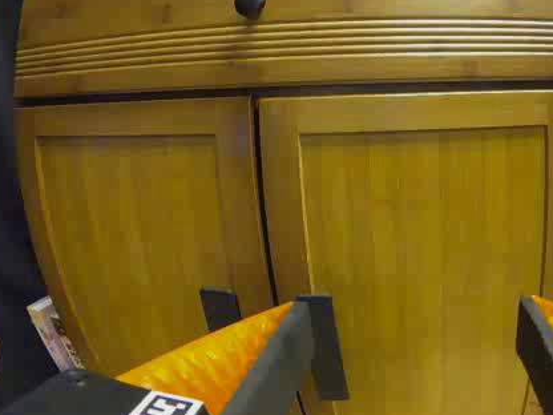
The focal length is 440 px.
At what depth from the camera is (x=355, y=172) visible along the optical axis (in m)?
0.326

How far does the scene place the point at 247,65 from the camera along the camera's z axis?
0.316 meters

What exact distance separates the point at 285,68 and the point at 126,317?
1.052 ft

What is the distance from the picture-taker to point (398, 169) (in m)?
0.319

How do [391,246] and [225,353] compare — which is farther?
[391,246]

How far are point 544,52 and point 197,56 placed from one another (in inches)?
11.24

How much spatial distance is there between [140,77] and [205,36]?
0.070m

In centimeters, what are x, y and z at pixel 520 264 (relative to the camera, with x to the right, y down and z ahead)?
(20.4, 6.5, 32.5)

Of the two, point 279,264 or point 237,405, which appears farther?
point 279,264

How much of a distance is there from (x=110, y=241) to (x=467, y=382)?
0.374 meters

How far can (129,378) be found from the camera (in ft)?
0.339

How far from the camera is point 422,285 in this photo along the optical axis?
1.135 ft

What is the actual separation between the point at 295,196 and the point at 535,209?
0.655ft

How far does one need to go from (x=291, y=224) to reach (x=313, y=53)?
153mm

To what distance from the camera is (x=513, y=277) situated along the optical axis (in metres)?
0.330

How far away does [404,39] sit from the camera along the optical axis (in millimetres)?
287

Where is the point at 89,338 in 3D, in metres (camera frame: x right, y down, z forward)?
(-0.226, 0.180, 0.443)

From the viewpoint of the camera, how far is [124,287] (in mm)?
405

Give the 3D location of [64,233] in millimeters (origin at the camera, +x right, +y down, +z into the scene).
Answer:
(-221, 42, 403)

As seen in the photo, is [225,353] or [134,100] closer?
[225,353]

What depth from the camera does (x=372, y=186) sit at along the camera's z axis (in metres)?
0.327
